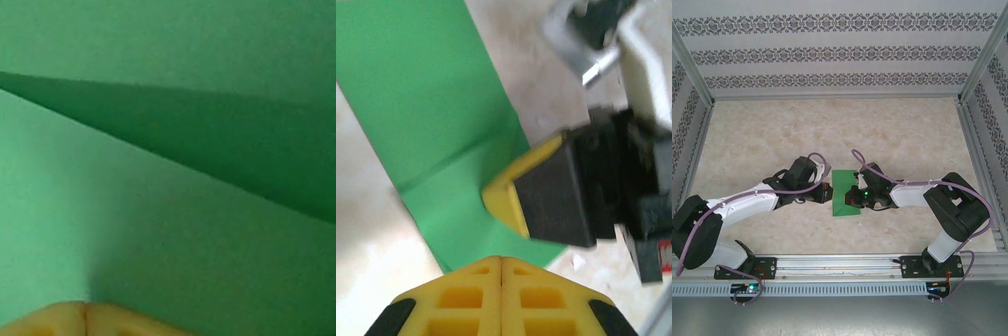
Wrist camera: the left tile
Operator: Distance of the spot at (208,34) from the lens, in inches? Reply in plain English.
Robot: From the viewpoint of this photo, the spot at (208,34) is 2.9 inches away.
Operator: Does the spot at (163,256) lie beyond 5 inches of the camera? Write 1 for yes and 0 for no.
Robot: 0
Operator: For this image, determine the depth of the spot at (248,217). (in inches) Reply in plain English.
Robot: Looking through the camera, the spot at (248,217) is about 3.0 inches away.
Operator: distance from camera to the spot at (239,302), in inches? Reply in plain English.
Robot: Along the camera's viewing axis, the spot at (239,302) is 3.1 inches out.
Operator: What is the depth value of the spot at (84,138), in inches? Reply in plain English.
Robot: The distance between the lens and the spot at (84,138) is 3.4 inches.
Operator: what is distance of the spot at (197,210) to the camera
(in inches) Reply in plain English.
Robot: Judging by eye, the spot at (197,210) is 3.1 inches from the camera.
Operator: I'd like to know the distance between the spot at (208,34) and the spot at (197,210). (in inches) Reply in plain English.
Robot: The spot at (208,34) and the spot at (197,210) are 0.8 inches apart.
